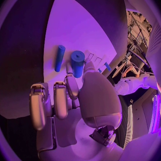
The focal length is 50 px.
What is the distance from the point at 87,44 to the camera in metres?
0.127

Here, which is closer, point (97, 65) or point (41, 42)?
point (41, 42)

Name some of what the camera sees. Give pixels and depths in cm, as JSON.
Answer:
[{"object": "slimmer blue peg", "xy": [59, 57], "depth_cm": 9.9}, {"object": "thick blue cylinder", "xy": [78, 63], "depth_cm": 11.6}]

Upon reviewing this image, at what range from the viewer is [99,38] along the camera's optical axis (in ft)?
0.430

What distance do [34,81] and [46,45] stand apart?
0.092 m

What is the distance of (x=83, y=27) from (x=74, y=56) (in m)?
0.057

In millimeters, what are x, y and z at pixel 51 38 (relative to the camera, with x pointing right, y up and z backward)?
(-51, 61, -71)

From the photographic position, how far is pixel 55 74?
140mm

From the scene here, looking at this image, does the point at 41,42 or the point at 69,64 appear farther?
the point at 69,64

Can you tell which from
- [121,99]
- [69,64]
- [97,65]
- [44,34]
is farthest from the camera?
[121,99]

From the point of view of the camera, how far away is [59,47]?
8.6 cm

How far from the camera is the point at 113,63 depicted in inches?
16.55

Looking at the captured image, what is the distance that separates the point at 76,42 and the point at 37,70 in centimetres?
11.0

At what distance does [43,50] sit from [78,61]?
0.252ft

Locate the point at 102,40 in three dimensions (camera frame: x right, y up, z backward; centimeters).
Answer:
(7.6, 10.7, -14.3)

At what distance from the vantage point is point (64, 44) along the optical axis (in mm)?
95

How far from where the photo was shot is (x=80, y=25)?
8.1cm

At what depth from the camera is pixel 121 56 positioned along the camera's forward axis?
414mm
